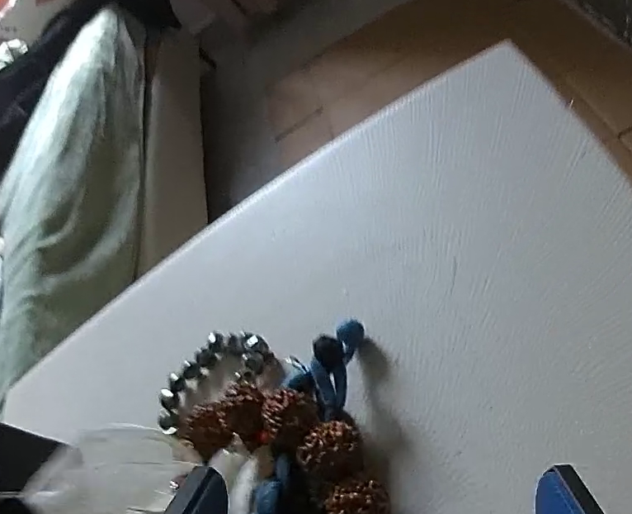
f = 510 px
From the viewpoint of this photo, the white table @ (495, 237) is 17 centimetres away.
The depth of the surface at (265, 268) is 24 centimetres.
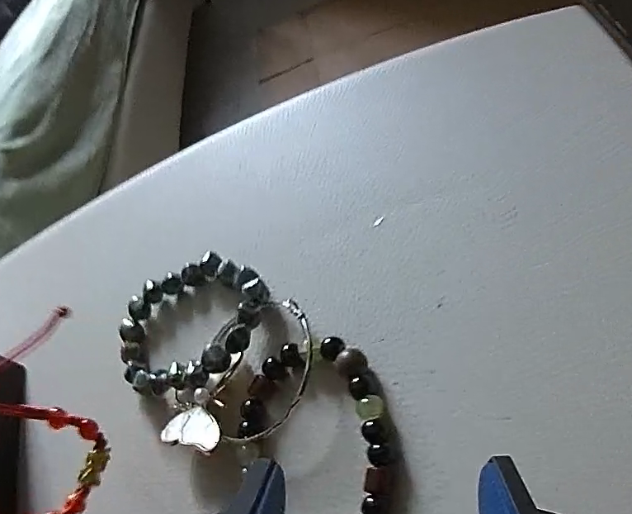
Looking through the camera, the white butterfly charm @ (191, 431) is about 16 centimetres away.
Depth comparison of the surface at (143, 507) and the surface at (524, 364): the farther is the surface at (143, 507).
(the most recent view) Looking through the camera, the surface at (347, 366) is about 15 centimetres away.
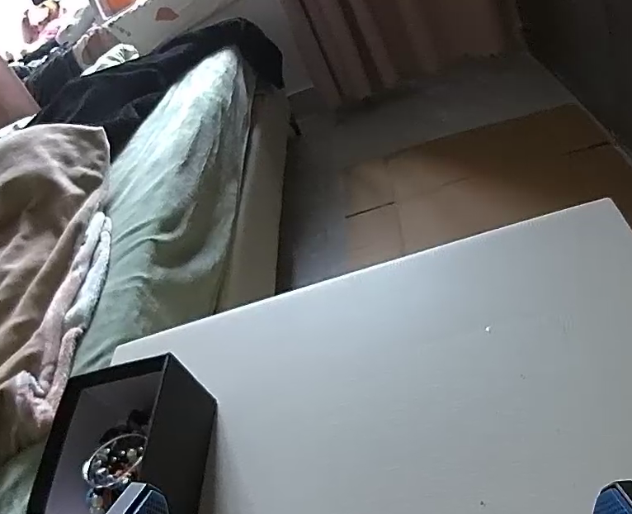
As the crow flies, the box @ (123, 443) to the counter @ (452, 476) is 22 centimetres.
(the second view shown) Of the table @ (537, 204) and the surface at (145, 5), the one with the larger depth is the surface at (145, 5).
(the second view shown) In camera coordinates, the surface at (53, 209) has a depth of 49 centimetres.
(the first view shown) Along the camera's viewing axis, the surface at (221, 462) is 15 centimetres out.
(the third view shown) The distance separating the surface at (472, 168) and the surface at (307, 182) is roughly 47 centimetres.
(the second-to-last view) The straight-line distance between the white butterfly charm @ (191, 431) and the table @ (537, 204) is 13 centimetres.
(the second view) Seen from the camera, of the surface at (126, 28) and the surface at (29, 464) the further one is the surface at (126, 28).
